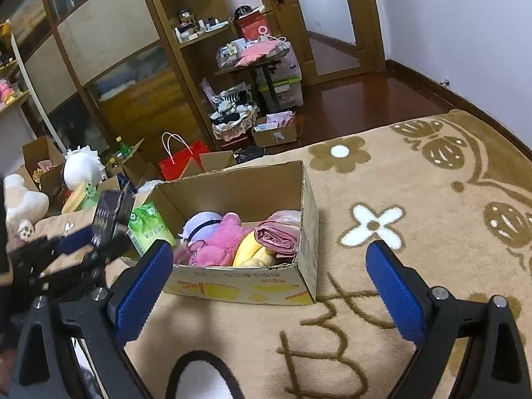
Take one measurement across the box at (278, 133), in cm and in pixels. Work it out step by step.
Physical size ≈ 23.8 cm
Edges: (253, 138), (297, 130)
Size in the image = √((297 − 253)² + (138 − 130)²) = 45 px
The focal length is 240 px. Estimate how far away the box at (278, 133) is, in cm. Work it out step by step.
Depth = focal length × physical size / size in the image = 240 × 23.8 / 45 = 126.9 cm
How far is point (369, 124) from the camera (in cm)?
134.3
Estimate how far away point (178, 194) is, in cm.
37.3
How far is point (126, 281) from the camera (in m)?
0.074
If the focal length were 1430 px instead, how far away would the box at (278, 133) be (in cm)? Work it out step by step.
Depth = focal length × physical size / size in the image = 1430 × 23.8 / 45 = 756.3 cm
